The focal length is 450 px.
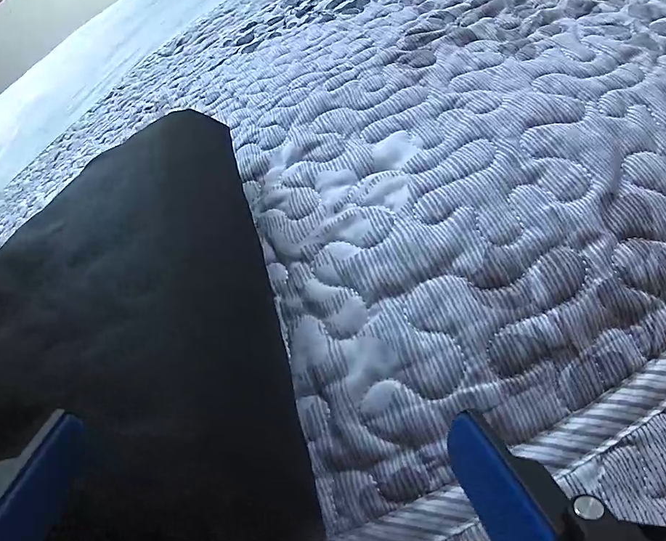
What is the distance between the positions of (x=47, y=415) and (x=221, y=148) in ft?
0.445

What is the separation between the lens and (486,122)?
0.612 feet

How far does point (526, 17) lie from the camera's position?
224 millimetres

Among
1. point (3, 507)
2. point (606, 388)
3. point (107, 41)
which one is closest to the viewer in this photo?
point (3, 507)

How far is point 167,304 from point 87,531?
3.09 inches

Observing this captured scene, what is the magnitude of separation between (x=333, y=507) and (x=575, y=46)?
247 mm

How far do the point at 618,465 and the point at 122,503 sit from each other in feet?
0.494

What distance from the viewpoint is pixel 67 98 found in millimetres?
713

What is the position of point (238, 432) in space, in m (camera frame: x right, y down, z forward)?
(-0.025, 0.044, 0.113)

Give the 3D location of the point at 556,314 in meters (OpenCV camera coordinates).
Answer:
(0.075, 0.014, 0.136)

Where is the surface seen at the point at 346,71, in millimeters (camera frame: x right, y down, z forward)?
(12, -125, 263)

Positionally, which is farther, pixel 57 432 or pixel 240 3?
pixel 240 3

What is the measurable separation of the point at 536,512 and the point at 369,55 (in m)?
0.263

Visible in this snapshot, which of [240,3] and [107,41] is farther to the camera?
[107,41]

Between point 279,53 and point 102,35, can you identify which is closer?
point 279,53

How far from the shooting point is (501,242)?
0.508ft

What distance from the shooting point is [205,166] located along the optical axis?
0.587 ft

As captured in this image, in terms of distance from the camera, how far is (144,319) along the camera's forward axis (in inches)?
5.31

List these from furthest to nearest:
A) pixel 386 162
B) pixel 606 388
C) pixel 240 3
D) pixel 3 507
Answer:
pixel 240 3, pixel 386 162, pixel 606 388, pixel 3 507

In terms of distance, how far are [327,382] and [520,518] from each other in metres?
0.094

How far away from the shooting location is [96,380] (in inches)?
4.98

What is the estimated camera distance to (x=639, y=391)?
0.117 m

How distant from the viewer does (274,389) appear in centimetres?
12.8
